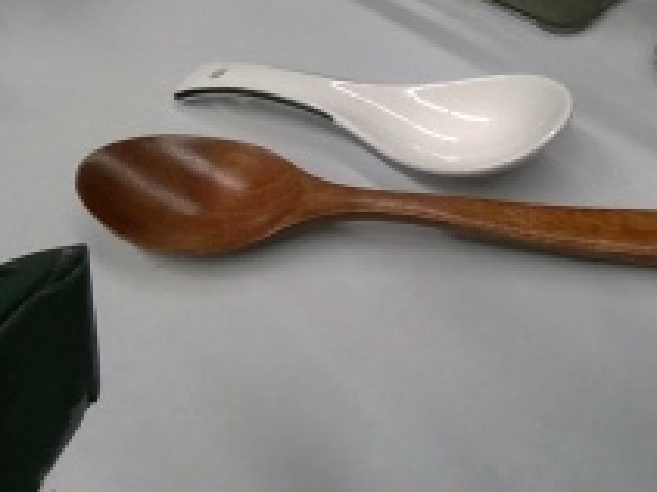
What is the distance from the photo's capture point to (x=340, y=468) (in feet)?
0.485

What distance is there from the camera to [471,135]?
0.617 ft

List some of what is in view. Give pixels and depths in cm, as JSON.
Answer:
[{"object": "white spoon", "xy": [406, 116], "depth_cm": 19.8}, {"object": "wooden spoon", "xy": [390, 210], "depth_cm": 17.6}]

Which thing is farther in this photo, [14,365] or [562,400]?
[562,400]

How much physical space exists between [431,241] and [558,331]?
41mm

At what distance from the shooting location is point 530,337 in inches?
6.28

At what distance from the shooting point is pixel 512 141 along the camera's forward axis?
0.587 feet

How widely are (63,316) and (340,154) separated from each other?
138mm

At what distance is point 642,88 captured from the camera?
20.6 centimetres

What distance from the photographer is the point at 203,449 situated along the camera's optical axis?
156 millimetres

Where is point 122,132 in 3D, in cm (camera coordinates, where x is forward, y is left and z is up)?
(23.2, 7.0, 3.9)

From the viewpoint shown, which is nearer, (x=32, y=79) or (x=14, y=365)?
(x=14, y=365)

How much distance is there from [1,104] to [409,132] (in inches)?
6.24

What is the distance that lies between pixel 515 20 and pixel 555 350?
0.133m

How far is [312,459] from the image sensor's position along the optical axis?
0.150 metres

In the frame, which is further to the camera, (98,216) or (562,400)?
(98,216)

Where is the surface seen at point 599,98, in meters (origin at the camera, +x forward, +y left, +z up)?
(0.206, -0.084, 0.046)

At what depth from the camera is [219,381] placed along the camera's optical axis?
0.544ft
